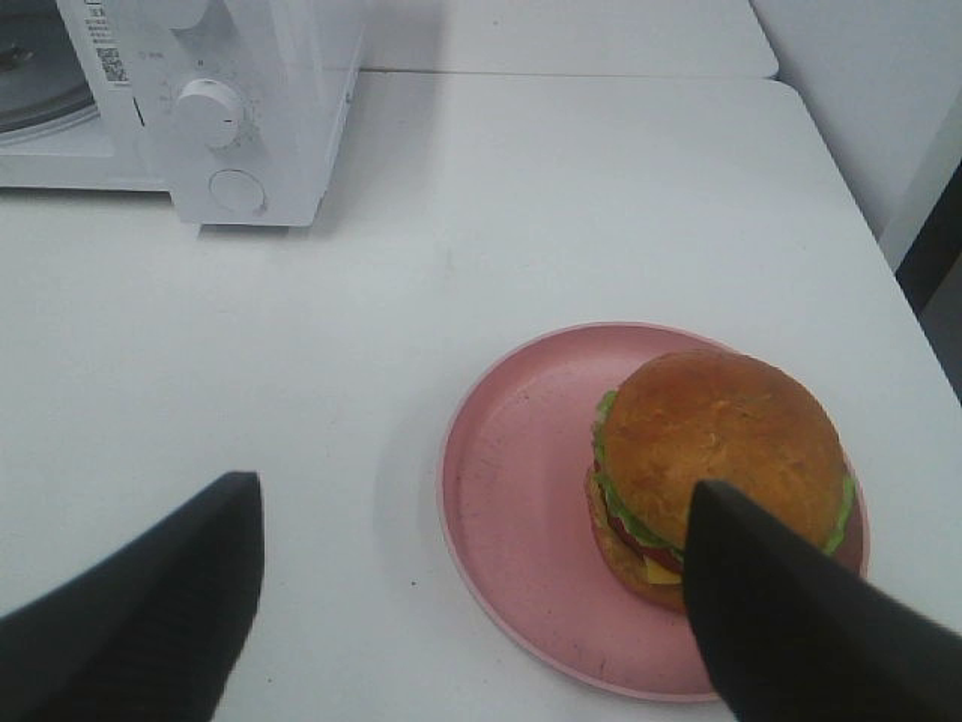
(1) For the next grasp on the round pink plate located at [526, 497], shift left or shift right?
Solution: right
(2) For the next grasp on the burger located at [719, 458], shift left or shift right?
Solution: right
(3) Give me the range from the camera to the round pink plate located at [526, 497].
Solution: roughly 389 mm
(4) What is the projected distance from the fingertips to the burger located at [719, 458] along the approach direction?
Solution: roughly 143 mm
